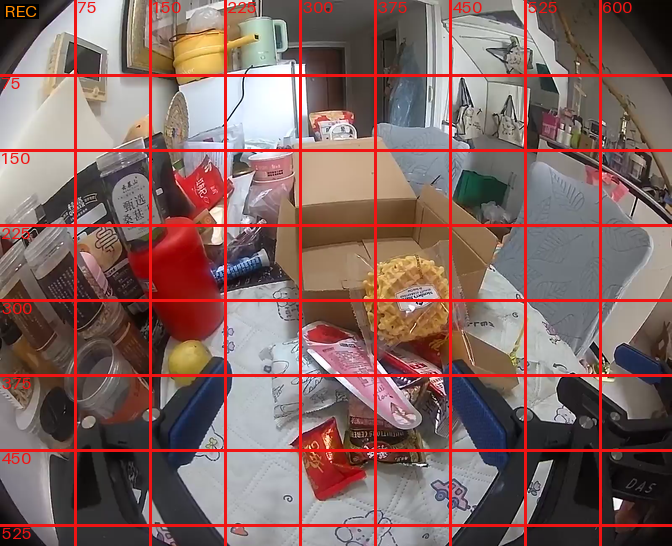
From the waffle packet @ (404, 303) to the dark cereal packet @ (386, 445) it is thirteen centimetres.
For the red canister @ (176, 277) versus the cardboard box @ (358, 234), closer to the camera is the red canister.
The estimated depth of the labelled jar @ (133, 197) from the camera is nineteen centimetres.
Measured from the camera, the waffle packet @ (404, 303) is twenty-three centimetres away.
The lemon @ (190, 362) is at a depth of twenty-four centimetres.
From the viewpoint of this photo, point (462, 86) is one hundred forty centimetres away.
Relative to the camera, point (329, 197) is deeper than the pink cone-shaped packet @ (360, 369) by twenty-three centimetres.
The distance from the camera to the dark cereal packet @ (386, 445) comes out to nineteen centimetres.
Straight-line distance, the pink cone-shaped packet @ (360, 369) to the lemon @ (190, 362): eighteen centimetres.
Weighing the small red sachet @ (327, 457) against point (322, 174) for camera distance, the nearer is the small red sachet @ (327, 457).
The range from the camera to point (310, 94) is two hundred ninety-five centimetres.
